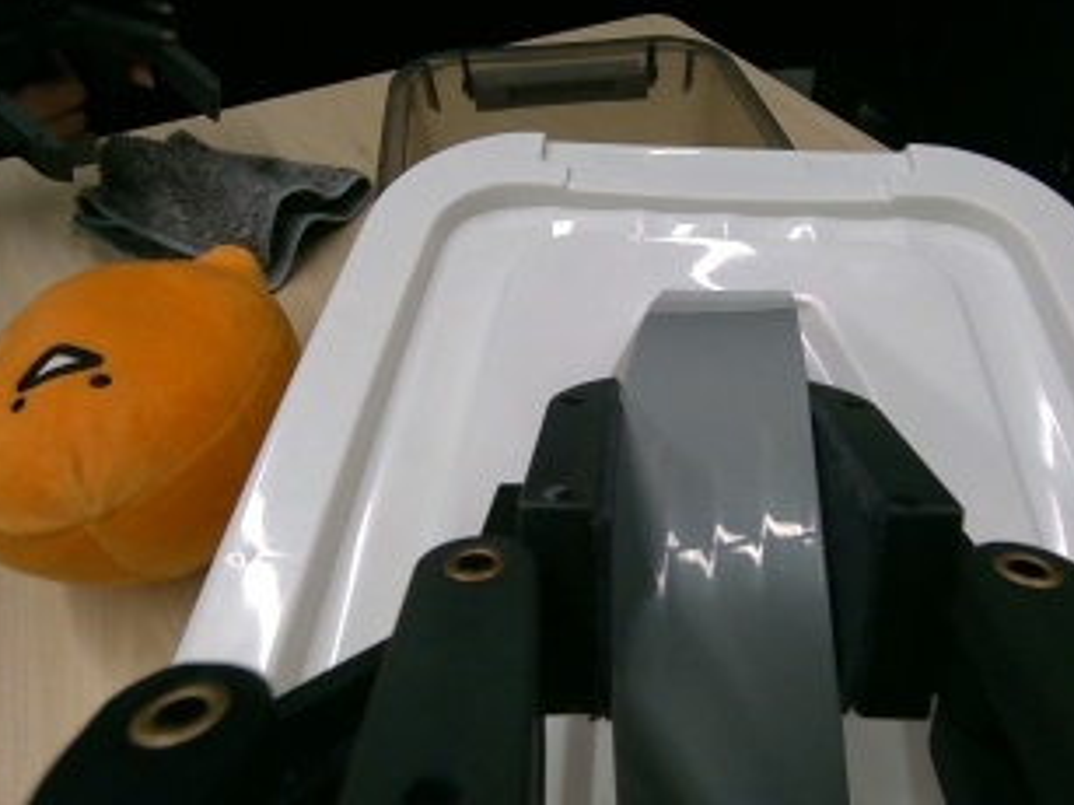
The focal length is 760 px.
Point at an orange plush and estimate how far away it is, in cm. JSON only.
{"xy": [106, 425], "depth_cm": 24.8}
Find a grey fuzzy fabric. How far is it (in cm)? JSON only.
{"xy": [190, 197], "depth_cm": 45.7}
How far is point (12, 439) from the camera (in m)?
0.245
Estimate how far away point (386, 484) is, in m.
0.125
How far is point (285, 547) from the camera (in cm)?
10.3
